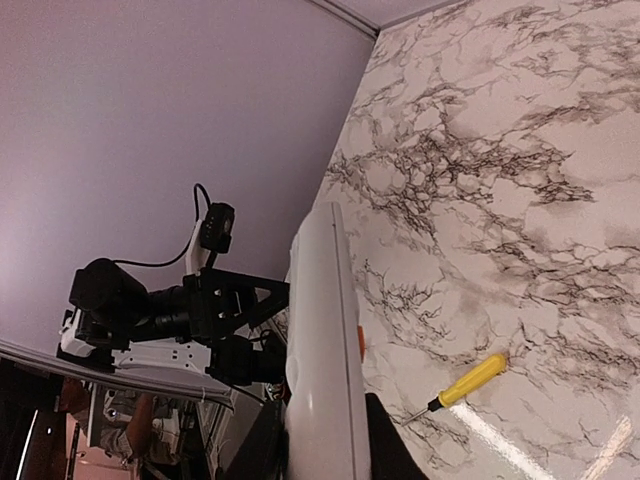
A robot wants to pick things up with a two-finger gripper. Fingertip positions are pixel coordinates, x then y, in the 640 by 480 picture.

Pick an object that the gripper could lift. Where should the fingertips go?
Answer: [[460, 370], [477, 401]]

